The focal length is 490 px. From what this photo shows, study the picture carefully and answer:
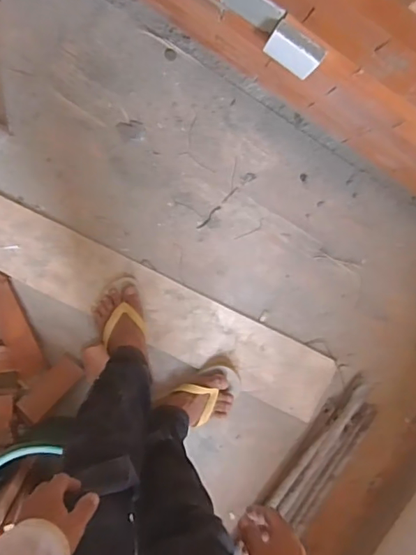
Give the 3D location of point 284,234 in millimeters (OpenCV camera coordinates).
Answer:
(172, -100, 1102)

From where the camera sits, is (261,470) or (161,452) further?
(261,470)

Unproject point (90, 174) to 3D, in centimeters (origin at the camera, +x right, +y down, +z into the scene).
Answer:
(-26.0, -23.1, 105.2)

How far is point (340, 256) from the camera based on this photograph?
3.716 feet

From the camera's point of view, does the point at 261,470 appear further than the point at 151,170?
Yes

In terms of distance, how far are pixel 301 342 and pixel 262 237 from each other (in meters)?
0.263

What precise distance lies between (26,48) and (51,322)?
59.1cm

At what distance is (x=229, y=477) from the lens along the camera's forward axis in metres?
1.179

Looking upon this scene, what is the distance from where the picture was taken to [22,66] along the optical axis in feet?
3.229

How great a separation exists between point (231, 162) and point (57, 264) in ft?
1.464

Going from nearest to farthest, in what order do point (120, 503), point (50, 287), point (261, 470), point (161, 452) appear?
1. point (120, 503)
2. point (161, 452)
3. point (50, 287)
4. point (261, 470)

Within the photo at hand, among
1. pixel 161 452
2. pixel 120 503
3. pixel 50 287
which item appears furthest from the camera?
pixel 50 287

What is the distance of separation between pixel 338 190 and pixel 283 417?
53.5 centimetres

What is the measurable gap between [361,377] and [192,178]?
1.972 feet

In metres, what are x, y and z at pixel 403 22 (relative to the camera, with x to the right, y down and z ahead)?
(0.223, -0.291, 0.532)

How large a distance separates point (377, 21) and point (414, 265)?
2.315 ft

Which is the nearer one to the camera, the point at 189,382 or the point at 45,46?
the point at 45,46

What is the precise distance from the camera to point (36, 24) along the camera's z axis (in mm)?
971

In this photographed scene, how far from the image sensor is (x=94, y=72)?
1.018 meters

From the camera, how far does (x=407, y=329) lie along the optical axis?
3.892 feet

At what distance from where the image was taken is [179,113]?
3.477 ft

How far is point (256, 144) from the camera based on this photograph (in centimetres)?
106.3

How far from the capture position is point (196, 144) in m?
1.046
